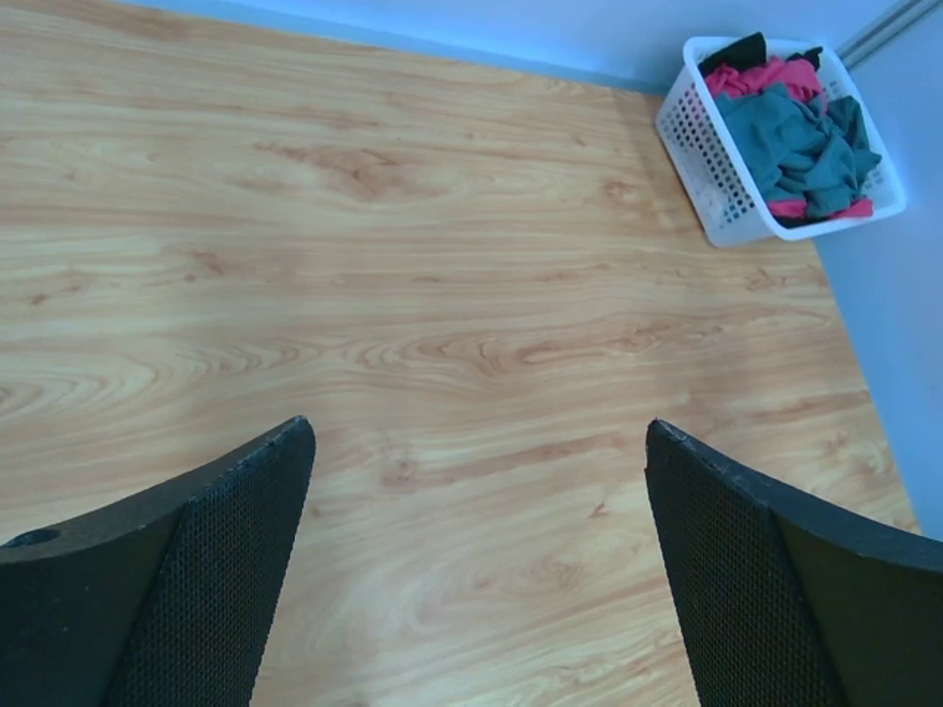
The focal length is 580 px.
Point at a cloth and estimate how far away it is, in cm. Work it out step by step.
Location: (806, 153)
Edges: (778, 82), (832, 213)
Apparent span = √((832 − 778)² + (213 − 82)²) = 142 px
True span ≈ 16.8 cm
Depth = focal length × true span / apparent span = 580 × 16.8 / 142 = 68.6 cm
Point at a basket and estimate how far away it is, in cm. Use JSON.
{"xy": [731, 209], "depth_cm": 67.2}
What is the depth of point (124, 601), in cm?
7.1
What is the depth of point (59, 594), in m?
0.06
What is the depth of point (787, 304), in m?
0.77
